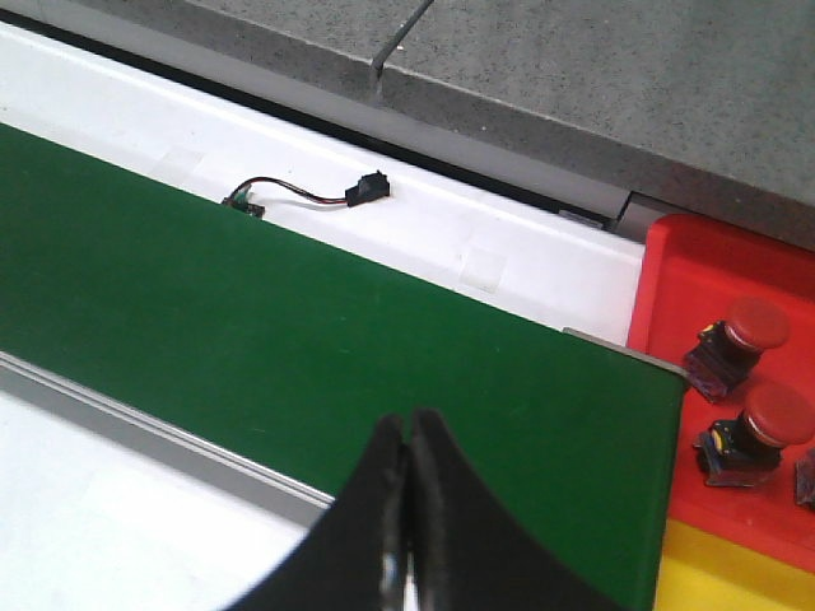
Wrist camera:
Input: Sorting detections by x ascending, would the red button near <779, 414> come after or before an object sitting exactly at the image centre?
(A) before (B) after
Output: B
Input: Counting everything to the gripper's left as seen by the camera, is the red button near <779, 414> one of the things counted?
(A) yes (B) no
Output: B
